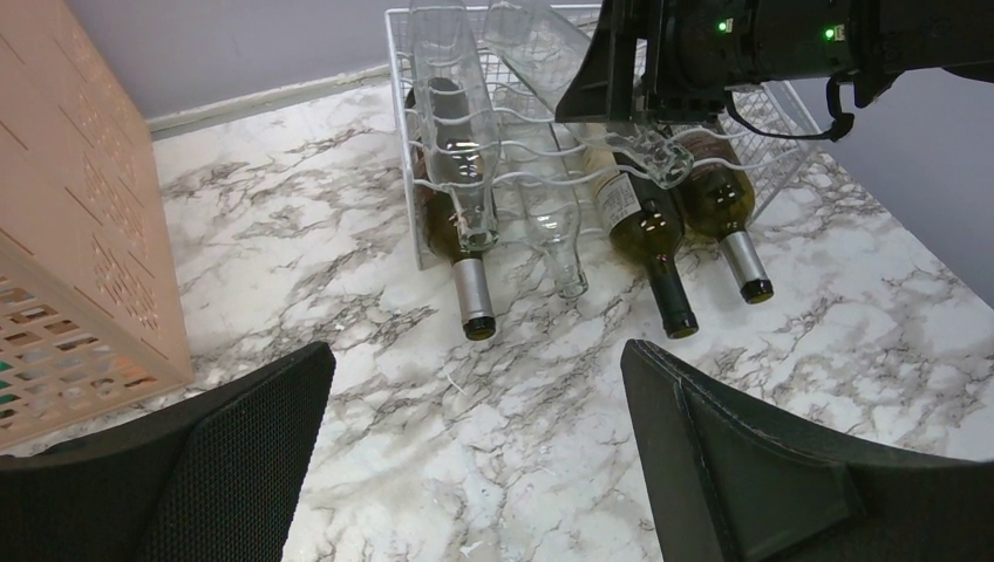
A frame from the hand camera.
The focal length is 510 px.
Would a gripper nudging the peach perforated plastic organizer seen at [94, 348] straight to the image's closest side edge push it right or left?
a) left b) right
=> a) left
If the image's left-right axis were kept as is, which side of the black cap seen at [481, 327] would the wine bottle seen at [637, 207] be on: left or right?
a) right b) left
=> a) right
If the black cap seen at [481, 327] tows the wine bottle seen at [637, 207] behind it, which way is the pair heading in the image, left or right?
a) right b) left
=> b) left
If you kept only the pixel columns with index below width / 2, would the peach perforated plastic organizer seen at [94, 348] still be visible?
a) yes b) no
=> a) yes
